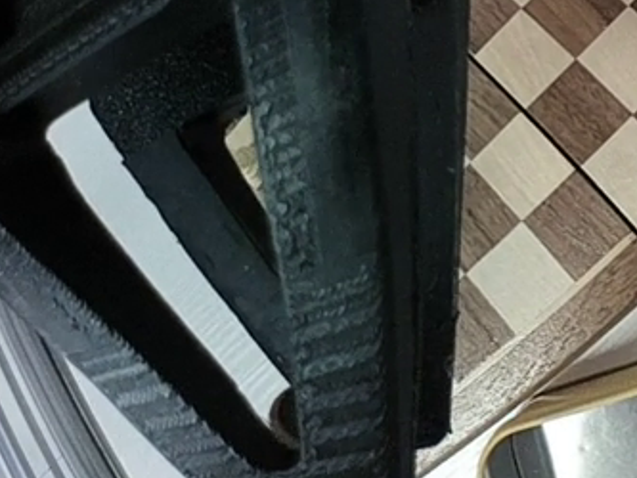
Please report the distance between the lens and the surface at <173, 88>. Measure in inches. Number only.

4.0

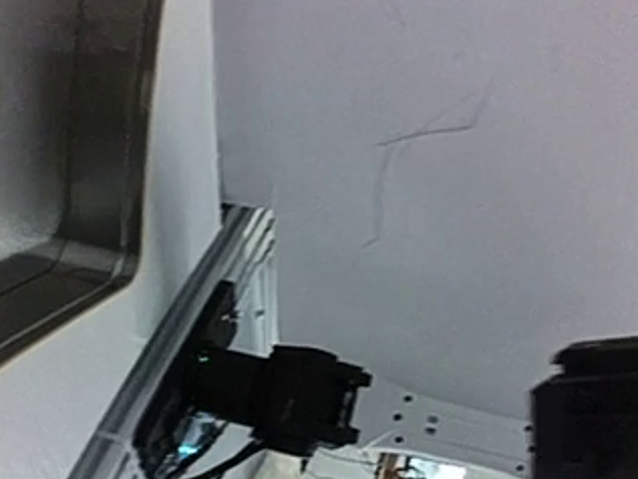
Please report the distance between the lens and the surface at <131, 453>. Measure in inches. Number only.

19.5

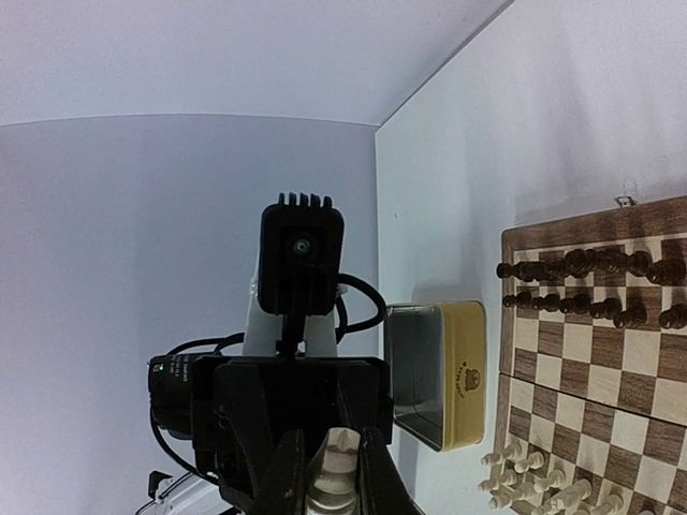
Please report the distance between the lens and the surface at <287, 165>. Measure in inches. Number only.

28.7

